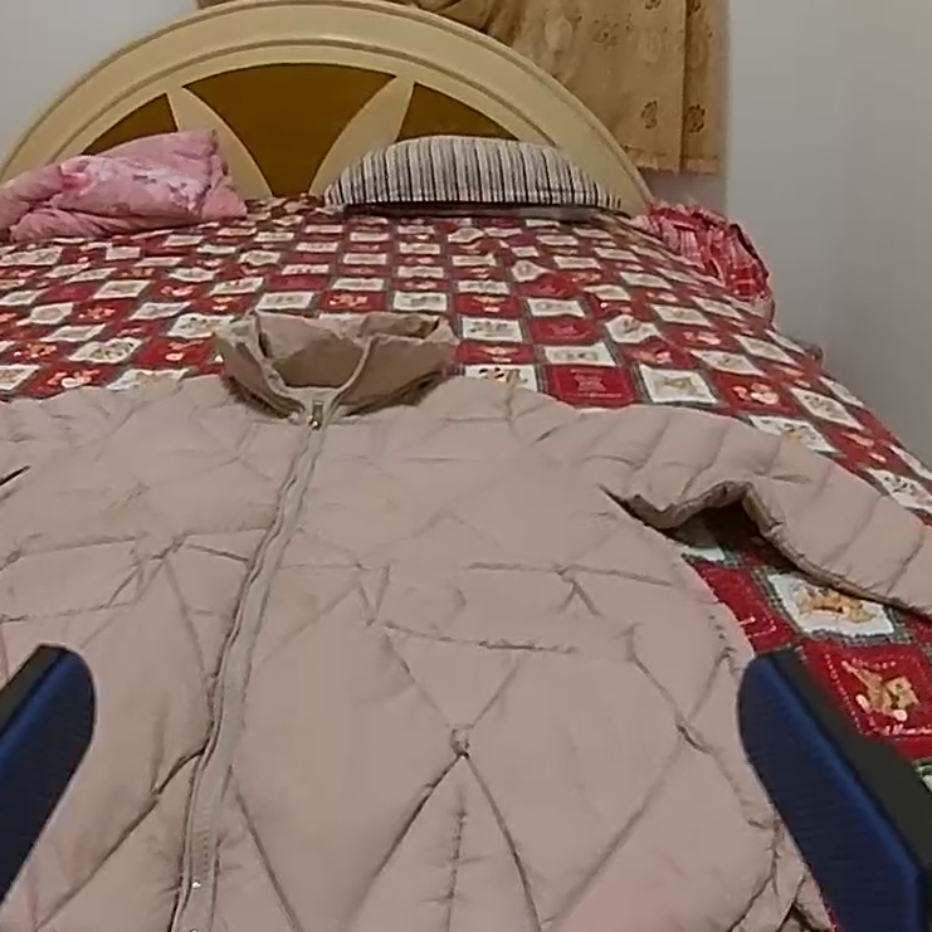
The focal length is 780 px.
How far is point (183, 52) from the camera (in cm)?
178.9
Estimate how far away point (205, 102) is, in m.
1.84
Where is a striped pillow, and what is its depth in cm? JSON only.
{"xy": [428, 175], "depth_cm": 159.8}
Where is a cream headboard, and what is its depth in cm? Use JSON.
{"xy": [302, 83], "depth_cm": 182.6}
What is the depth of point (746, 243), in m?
1.78
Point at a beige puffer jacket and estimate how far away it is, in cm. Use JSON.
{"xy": [414, 765], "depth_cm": 24.3}
